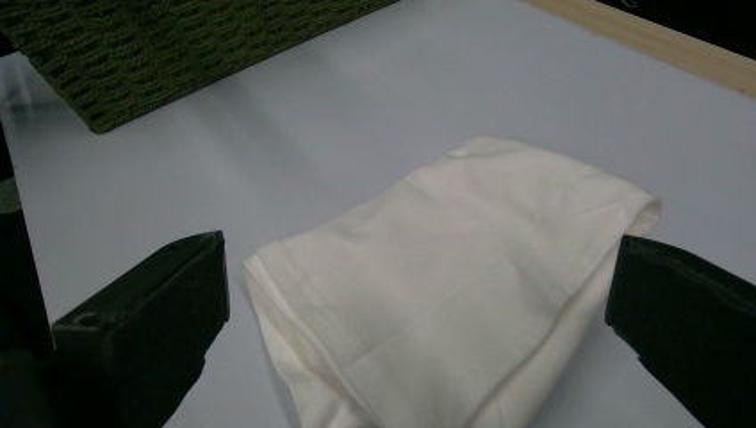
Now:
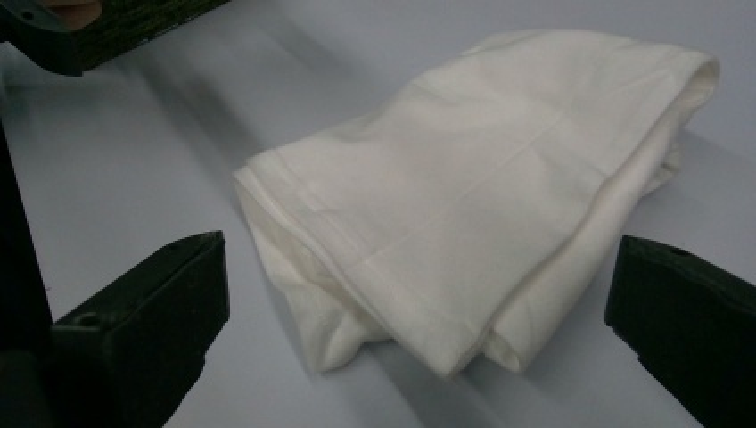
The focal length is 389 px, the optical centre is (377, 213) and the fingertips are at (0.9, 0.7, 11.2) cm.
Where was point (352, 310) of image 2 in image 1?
[348, 402]
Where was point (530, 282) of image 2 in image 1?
[502, 389]
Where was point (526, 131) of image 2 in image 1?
[504, 240]
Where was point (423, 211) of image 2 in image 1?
[412, 312]
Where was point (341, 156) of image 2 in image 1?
[341, 252]
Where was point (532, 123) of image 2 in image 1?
[509, 234]
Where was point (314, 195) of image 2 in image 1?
[317, 289]
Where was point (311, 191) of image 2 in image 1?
[313, 285]
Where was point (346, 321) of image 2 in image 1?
[342, 412]
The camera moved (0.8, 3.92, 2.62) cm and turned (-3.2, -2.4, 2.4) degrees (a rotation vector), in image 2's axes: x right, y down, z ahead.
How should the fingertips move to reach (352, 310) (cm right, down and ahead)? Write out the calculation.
In image 1: (348, 402)
Lens distortion: small
Without the rotation = (348, 402) rotated by (3.2, 2.4, -2.4) degrees = (372, 376)
Disparity in y = 376 - 310 = 66 px
Pixels from centre = 376 - 213 = 163 px
Depth = (focal length × move down - pixels from centre × move ahead) / disparity = (389 × 3.92 - 163 × 2.62) / 66 = (1524.88 - 427.06) / 66 = 1097.82 / 66 = 16.6 cm
Right of the camera = (x - centre x) × depth / focal length = (352 - 377) × 16.6 / 389 = -1.1 cm
Down from the camera = (y - centre y) × depth / focal length = (310 - 213) × 16.6 / 389 = 4.1 cm
From the fingertips = (right, down, depth) - fingertips = (-1.1, 4.1, 16.6) - (0.9, 0.7, 11.2) = (-2.0, 3.4, 5.4) cm
Would the fingertips close on that exact spot? no
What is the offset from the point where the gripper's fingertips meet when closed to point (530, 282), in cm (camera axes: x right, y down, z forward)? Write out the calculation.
In image 1: (502, 389)
Lens distortion: small
Without the rotation = (502, 389) rotated by (3.2, 2.4, -2.4) degrees = (524, 360)
Disparity in y = 360 - 282 = 78 px
Pixels from centre = 360 - 213 = 147 px
Depth = (focal length × move down - pixels from centre × move ahead) / disparity = (389 × 3.92 - 147 × 2.62) / 78 = (1524.88 - 385.14) / 78 = 1139.74 / 78 = 14.6 cm
Right of the camera = (x - centre x) × depth / focal length = (530 - 377) × 14.6 / 389 = 5.7 cm
Down from the camera = (y - centre y) × depth / focal length = (282 - 213) × 14.6 / 389 = 2.6 cm
From the fingertips = (right, down, depth) - fingertips = (5.7, 2.6, 14.6) - (0.9, 0.7, 11.2) = (4.8, 1.9, 3.4) cm
Would the fingertips close on that exact spot? no
